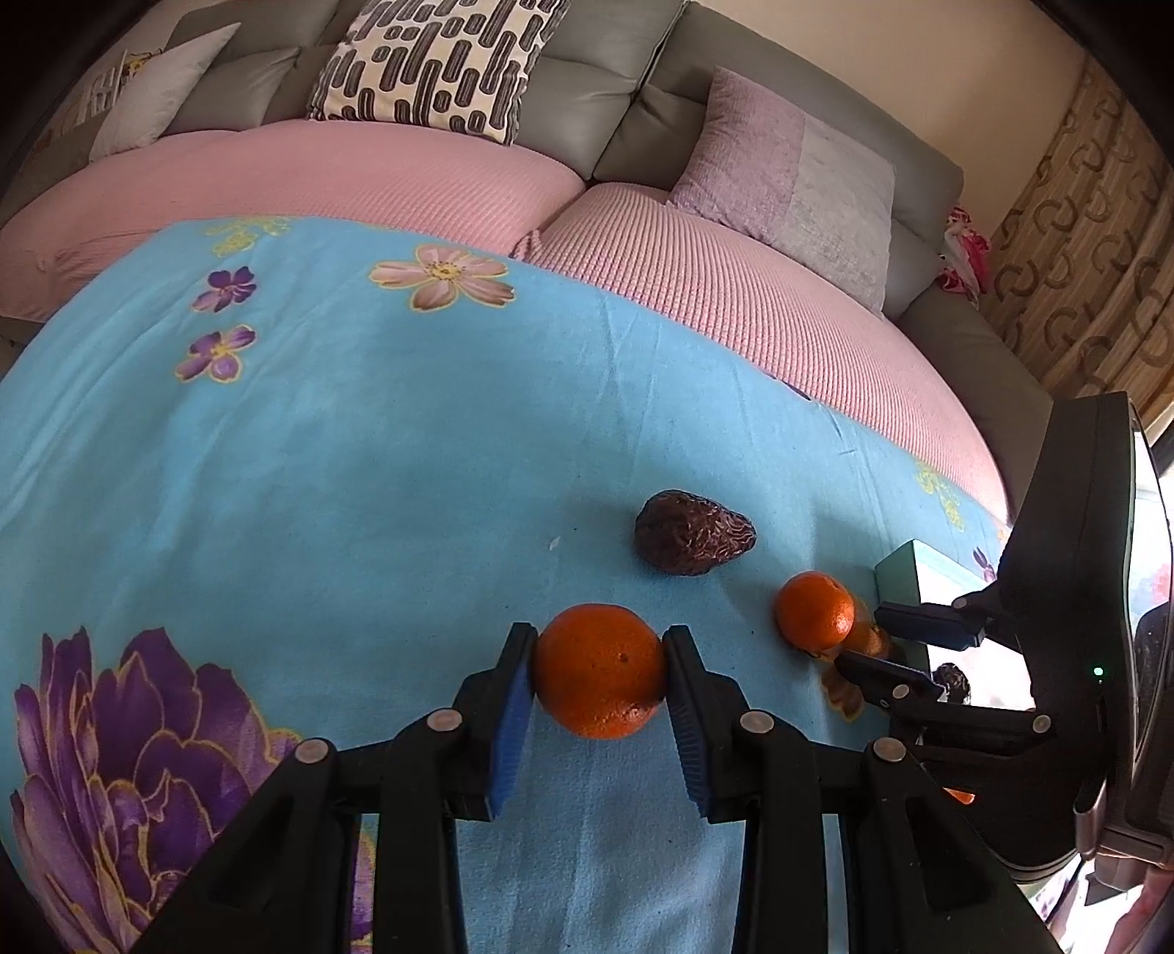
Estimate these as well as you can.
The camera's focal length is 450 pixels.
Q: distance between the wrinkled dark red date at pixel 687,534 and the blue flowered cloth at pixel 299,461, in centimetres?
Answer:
14.7cm
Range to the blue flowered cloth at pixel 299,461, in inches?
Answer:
5.6in
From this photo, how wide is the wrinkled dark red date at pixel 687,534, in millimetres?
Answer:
30mm
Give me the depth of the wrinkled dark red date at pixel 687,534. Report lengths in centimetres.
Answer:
15.9cm
